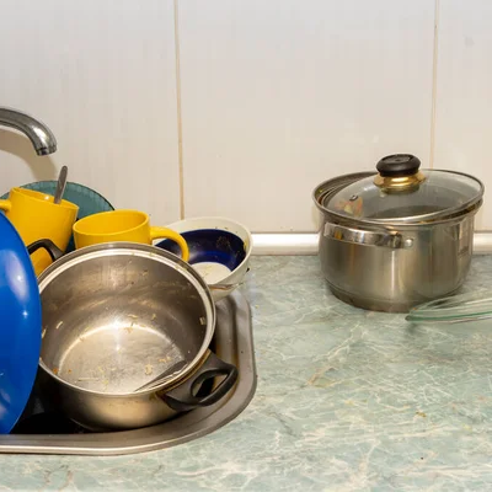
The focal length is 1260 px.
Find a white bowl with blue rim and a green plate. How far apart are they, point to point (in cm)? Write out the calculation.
White bowl with blue rim: at (214, 251), depth: about 152.3 cm
Green plate: at (74, 197), depth: about 153.8 cm
Offset in the image plane: about 18.2 cm
Depth offset = 153.8 - 152.3 = 1.5 cm
Distance = sqrt(offset in the image plane^2 + depth offset^2) = sqrt(18.2^2 + 1.5^2) = 18.3 cm
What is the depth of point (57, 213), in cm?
143.6
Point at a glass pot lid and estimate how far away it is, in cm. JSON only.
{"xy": [406, 193], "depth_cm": 137.7}
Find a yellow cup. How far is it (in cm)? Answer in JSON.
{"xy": [123, 230], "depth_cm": 144.8}
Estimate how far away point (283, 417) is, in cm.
125.0
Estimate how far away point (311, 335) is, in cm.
139.5
